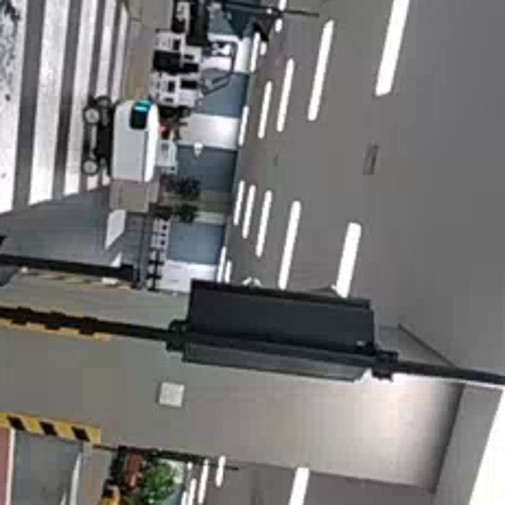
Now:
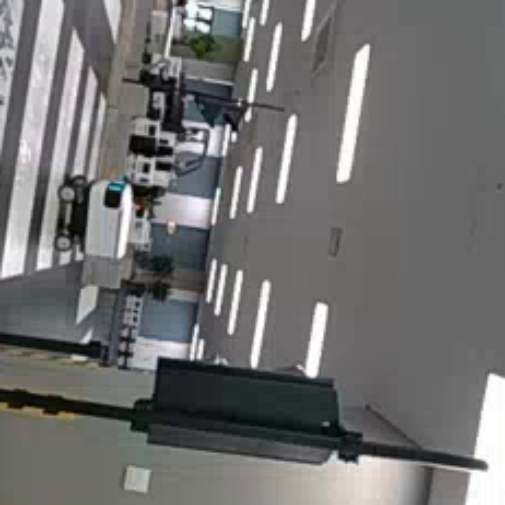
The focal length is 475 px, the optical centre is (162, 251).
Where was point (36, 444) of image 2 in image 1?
[74, 363]
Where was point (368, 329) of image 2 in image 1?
[403, 249]
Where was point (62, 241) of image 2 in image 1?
[88, 165]
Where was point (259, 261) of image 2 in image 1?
[289, 181]
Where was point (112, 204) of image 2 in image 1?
[138, 125]
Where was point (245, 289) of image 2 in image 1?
[274, 211]
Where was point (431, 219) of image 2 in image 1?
[481, 132]
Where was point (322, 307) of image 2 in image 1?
[355, 227]
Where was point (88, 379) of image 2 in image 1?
[122, 301]
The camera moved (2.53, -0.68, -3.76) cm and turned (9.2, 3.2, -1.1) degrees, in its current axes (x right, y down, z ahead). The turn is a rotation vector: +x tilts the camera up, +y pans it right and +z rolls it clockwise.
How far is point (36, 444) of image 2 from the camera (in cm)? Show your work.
Same point in image 1: (74, 363)
Lens distortion: small
Without the rotation = (74, 363) rotated by (-9.2, -3.2, 1.1) degrees = (38, 447)
Disparity in y = 447 − 444 = 3 px, too small to triangulate
Depth ≈ 246.8 cm
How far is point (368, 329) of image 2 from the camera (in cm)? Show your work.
Same point in image 1: (403, 249)
Lens distortion: small
Without the rotation = (403, 249) rotated by (-9.2, -3.2, 1.1) degrees = (373, 329)
Disparity in x = 373 − 368 = 5 px, too small to triangulate
Depth ≈ 348.9 cm
